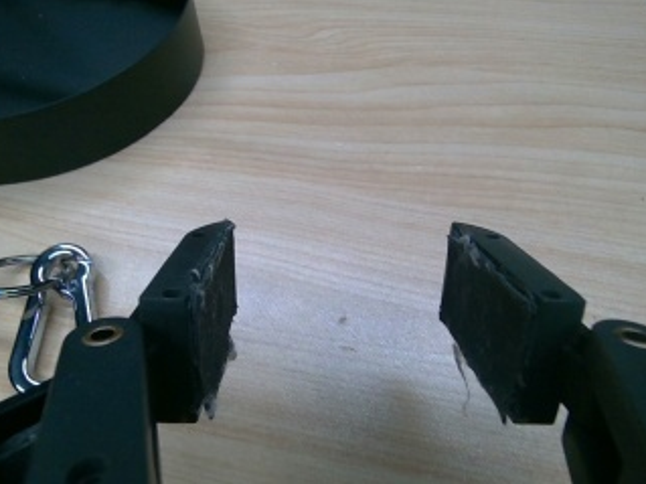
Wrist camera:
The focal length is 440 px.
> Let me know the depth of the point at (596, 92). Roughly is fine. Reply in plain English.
The camera is 20 cm from the point at (596, 92).
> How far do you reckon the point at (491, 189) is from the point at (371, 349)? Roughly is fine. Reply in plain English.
It's about 8 cm.
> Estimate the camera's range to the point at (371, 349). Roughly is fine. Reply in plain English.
Close to 13 cm.
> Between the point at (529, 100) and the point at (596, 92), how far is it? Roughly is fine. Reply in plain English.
About 3 cm, straight-line.
